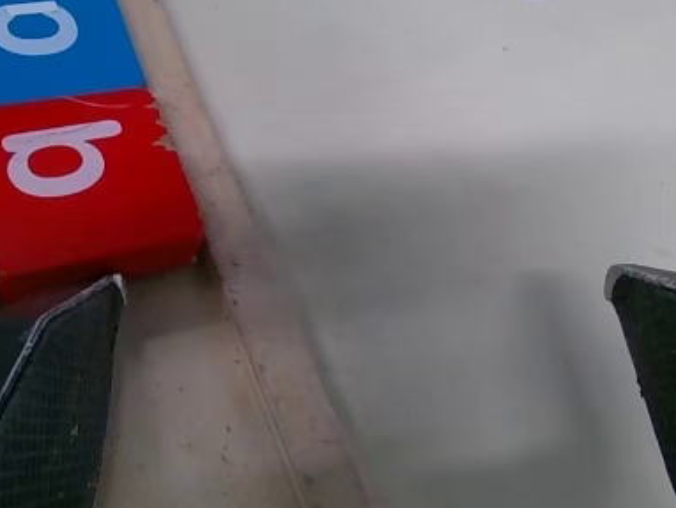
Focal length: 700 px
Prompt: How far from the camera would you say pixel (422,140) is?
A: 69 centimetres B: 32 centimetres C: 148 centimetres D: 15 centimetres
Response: D: 15 centimetres

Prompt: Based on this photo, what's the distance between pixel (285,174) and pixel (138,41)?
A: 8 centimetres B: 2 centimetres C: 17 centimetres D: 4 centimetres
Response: D: 4 centimetres

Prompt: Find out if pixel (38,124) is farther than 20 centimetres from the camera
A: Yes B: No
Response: B: No

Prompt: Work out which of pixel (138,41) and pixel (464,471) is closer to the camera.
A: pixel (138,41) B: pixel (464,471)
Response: B: pixel (464,471)

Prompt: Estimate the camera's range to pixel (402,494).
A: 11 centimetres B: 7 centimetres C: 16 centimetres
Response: A: 11 centimetres

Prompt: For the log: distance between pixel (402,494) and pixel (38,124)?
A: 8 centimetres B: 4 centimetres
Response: A: 8 centimetres

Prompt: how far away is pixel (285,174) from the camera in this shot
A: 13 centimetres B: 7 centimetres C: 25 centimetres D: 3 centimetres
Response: A: 13 centimetres

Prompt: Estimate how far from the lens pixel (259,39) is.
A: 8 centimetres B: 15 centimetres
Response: B: 15 centimetres

